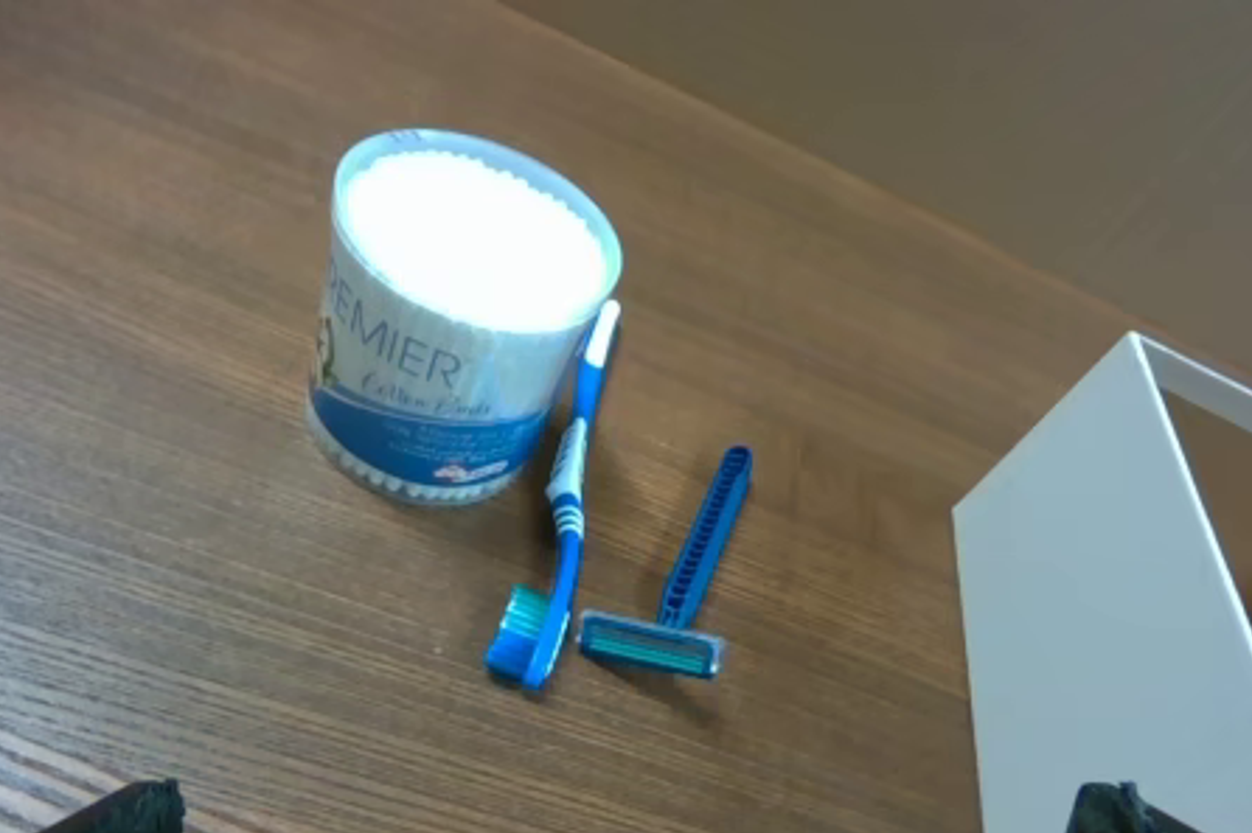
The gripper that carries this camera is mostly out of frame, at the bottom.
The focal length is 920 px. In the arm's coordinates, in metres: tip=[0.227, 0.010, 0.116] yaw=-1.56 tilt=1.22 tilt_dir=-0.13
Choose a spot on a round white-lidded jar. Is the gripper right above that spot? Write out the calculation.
Round white-lidded jar: pixel (458, 318)
Spot straight below the gripper: below the image
Gap right in the image ~ -0.024 m
Gap up in the image ~ 0.151 m
Image right, in the arm's axes = (cos(yaw), sin(yaw)) = (cos(-1.56), sin(-1.56)) = (0.011, -1.000)
Image up, in the arm's axes = (-sin(yaw), cos(yaw)) = (1.000, 0.011)
Move = gap right * image right + gap up * image up = -0.024 * (0.011, -1.000) + 0.151 * (1.000, 0.011) = (0.151, 0.026) m
Goal = tip + move = (0.227, 0.010) + (0.151, 0.026) = (0.378, 0.036) m
Distance to move = sqrt(0.151**2 + 0.026**2) = 0.153 m
Lined up (within 0.02 m)? 0.153 >= 0.02, so no
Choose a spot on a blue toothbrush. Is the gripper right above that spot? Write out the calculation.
Blue toothbrush: pixel (562, 517)
Spot straight below the gripper: below the image
Gap right in the image ~ 0.025 m
Gap up in the image ~ 0.151 m
Image right, in the arm's axes = (cos(yaw), sin(yaw)) = (cos(-1.56), sin(-1.56)) = (0.011, -1.000)
Image up, in the arm's axes = (-sin(yaw), cos(yaw)) = (1.000, 0.011)
Move = gap right * image right + gap up * image up = 0.025 * (0.011, -1.000) + 0.151 * (1.000, 0.011) = (0.151, -0.023) m
Goal = tip + move = (0.227, 0.010) + (0.151, -0.023) = (0.378, -0.013) m
Distance to move = sqrt(0.151**2 + (-0.023)**2) = 0.153 m
Lined up (within 0.02 m)? 0.153 >= 0.02, so no
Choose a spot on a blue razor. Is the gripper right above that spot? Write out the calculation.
Blue razor: pixel (686, 565)
Spot straight below the gripper: below the image
Gap right in the image ~ 0.070 m
Gap up in the image ~ 0.150 m
Image right, in the arm's axes = (cos(yaw), sin(yaw)) = (cos(-1.56), sin(-1.56)) = (0.011, -1.000)
Image up, in the arm's axes = (-sin(yaw), cos(yaw)) = (1.000, 0.011)
Move = gap right * image right + gap up * image up = 0.070 * (0.011, -1.000) + 0.150 * (1.000, 0.011) = (0.151, -0.068) m
Goal = tip + move = (0.227, 0.010) + (0.151, -0.068) = (0.378, -0.058) m
Distance to move = sqrt(0.151**2 + (-0.068)**2) = 0.166 m
Lined up (within 0.02 m)? 0.166 >= 0.02, so no
